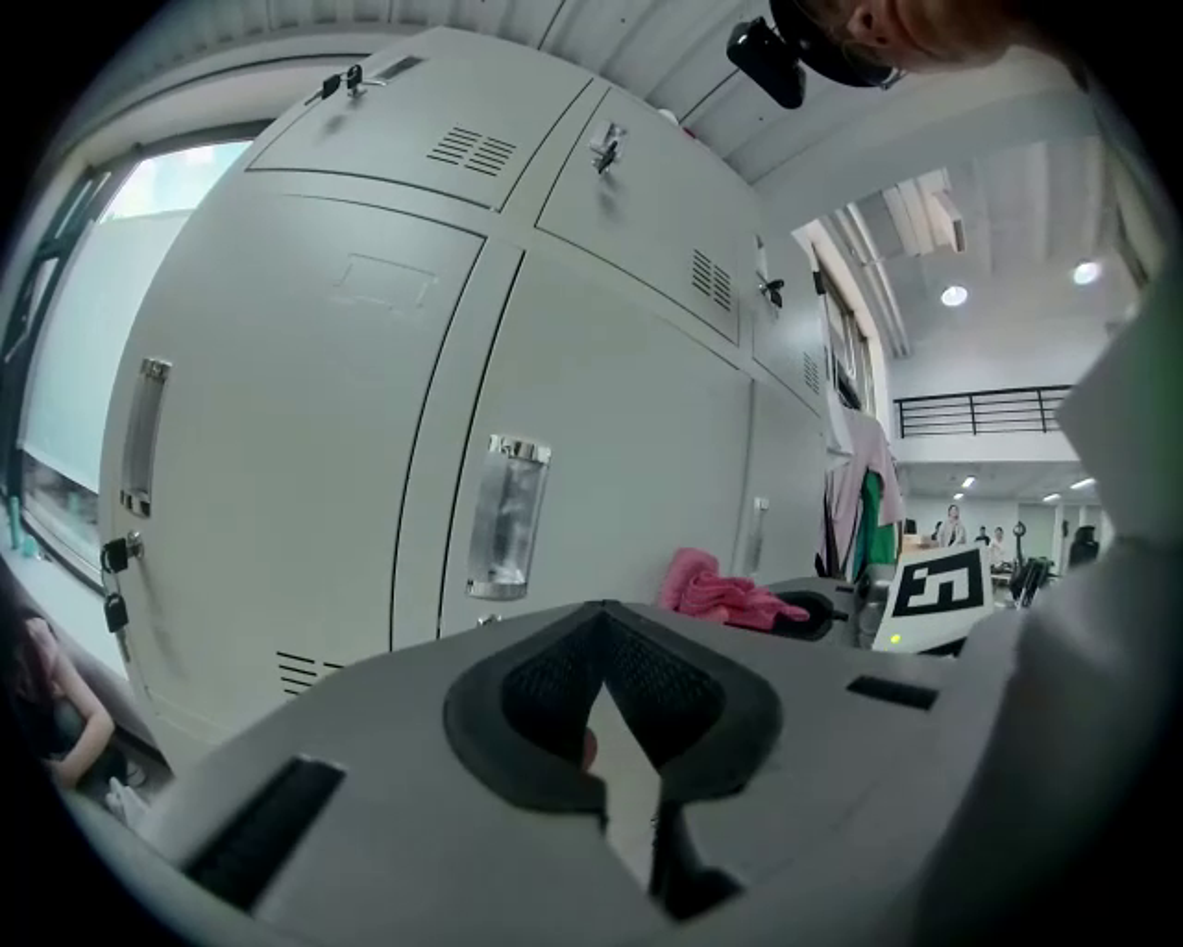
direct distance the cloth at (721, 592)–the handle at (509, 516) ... 15.7 centimetres.
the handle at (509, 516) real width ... 4.3 centimetres.
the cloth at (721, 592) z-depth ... 17.8 centimetres.
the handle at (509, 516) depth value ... 18.0 centimetres.
